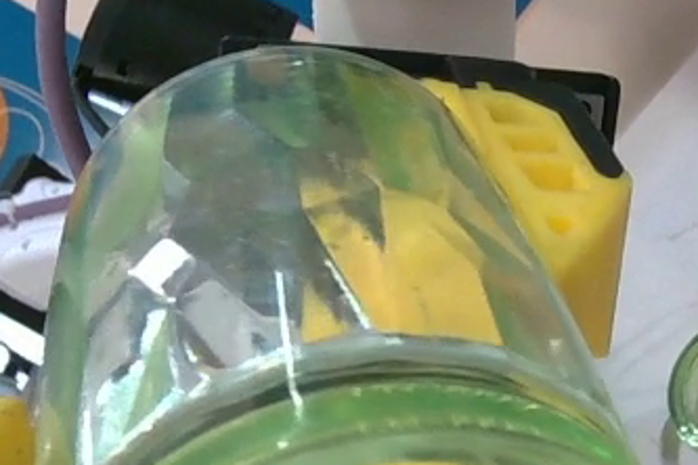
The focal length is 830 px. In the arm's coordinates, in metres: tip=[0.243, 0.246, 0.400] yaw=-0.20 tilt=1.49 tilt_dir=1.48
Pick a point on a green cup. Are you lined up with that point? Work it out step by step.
Green cup: at (334, 336)
Where the gripper would land if lowered straight down: below the image
Error right in the image ≈ 0.016 m
Error up in the image ≈ -0.006 m (measured parallel to the ground, though from here the point appears above the landing spot)
Image right, in the arm's axes = (cos(yaw), sin(yaw)) = (cos(-0.20), sin(-0.20)) = (0.980, -0.199)
Image up, in the arm's axes = (-sin(yaw), cos(yaw)) = (0.199, 0.980)
Move = error right × image right + error up × image up = 0.016 × (0.980, -0.199) + (-0.006) × (0.199, 0.980) = (0.014, -0.009) m
New position = tip + move = (0.243, 0.246) + (0.014, -0.009) = (0.257, 0.237) m
Length of the move = √(0.014² + (-0.009)²) = 0.017 m
Lined up (within 0.02 m)? 0.017 < 0.02, so yes
